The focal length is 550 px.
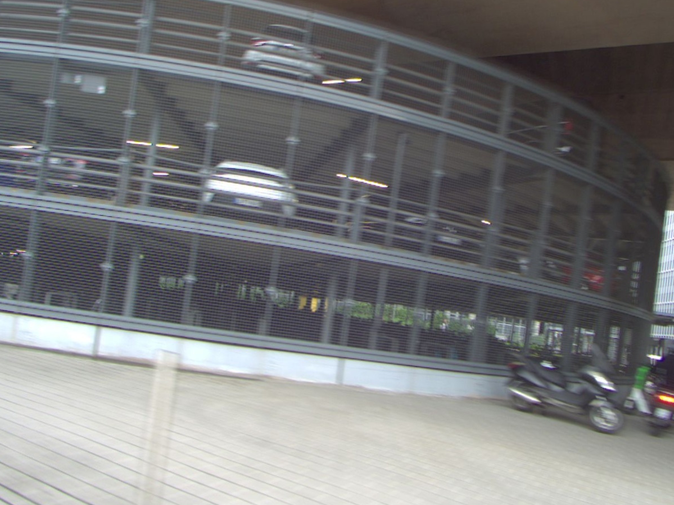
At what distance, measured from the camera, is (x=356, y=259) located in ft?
33.9

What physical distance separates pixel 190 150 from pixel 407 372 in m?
8.97

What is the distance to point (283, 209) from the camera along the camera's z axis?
991 cm

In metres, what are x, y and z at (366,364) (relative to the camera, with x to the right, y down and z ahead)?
(0.55, 1.98, 10.11)

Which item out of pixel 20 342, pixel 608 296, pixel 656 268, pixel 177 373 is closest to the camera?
pixel 177 373

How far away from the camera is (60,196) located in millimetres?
9825

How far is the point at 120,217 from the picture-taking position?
31.4 ft

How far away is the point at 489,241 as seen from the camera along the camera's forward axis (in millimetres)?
11169

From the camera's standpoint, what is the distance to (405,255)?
10441 mm

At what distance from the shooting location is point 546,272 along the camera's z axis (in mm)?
11904

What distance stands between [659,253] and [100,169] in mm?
15143

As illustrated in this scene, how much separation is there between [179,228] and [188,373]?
7.95ft

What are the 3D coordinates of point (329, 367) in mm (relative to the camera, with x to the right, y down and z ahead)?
(-150, 2001, 9894)

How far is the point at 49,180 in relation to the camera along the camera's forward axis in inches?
389

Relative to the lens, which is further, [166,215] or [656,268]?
[656,268]

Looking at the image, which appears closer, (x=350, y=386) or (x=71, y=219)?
(x=350, y=386)

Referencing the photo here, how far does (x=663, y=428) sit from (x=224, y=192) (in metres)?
8.64

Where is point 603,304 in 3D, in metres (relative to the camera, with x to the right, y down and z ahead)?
(6.31, 1.19, 13.18)

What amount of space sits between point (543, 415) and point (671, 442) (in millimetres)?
1987

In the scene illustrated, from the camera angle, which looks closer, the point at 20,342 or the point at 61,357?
the point at 61,357

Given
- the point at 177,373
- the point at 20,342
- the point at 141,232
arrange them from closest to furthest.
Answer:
the point at 177,373 → the point at 20,342 → the point at 141,232

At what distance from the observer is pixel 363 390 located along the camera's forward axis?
9919 mm

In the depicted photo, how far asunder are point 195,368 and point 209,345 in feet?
1.45
